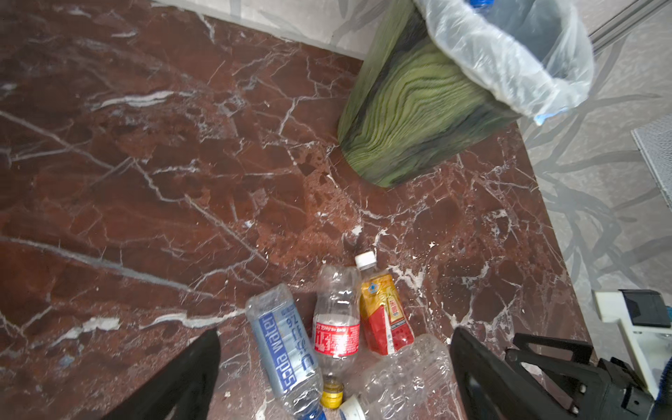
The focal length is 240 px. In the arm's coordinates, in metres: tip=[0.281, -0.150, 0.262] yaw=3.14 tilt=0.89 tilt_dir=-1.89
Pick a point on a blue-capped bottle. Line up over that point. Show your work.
Blue-capped bottle: at (283, 342)
Going straight down, the gripper lands at: (269, 321)
Gap right in the image ≈ 0.017 m
Gap up in the image ≈ -0.020 m
Image right, in the arm's axes = (cos(yaw), sin(yaw)) = (cos(3.14), sin(3.14)) = (-1.000, 0.002)
Image up, in the arm's axes = (-sin(yaw), cos(yaw)) = (-0.002, -1.000)
Move = gap right × image right + gap up × image up = 0.017 × (-1.000, 0.002) + (-0.020) × (-0.002, -1.000) = (-0.017, 0.020) m
New position = tip + move = (0.281, -0.150) + (-0.017, 0.020) = (0.264, -0.130) m
Distance to move = √((-0.017)² + 0.020²) = 0.026 m
Lined up to begin with (within 0.02 m)? 0.026 ≥ 0.02, so no
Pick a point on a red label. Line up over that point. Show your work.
Red label: at (337, 340)
Going straight down, the gripper lands at: (269, 321)
Gap right in the image ≈ 0.081 m
Gap up in the image ≈ -0.022 m
Image right, in the arm's axes = (cos(yaw), sin(yaw)) = (cos(3.14), sin(3.14)) = (-1.000, 0.002)
Image up, in the arm's axes = (-sin(yaw), cos(yaw)) = (-0.002, -1.000)
Move = gap right × image right + gap up × image up = 0.081 × (-1.000, 0.002) + (-0.022) × (-0.002, -1.000) = (-0.081, 0.022) m
New position = tip + move = (0.281, -0.150) + (-0.081, 0.022) = (0.200, -0.128) m
Distance to move = √((-0.081)² + 0.022²) = 0.084 m
Lined up to begin with (within 0.02 m)? 0.084 ≥ 0.02, so no
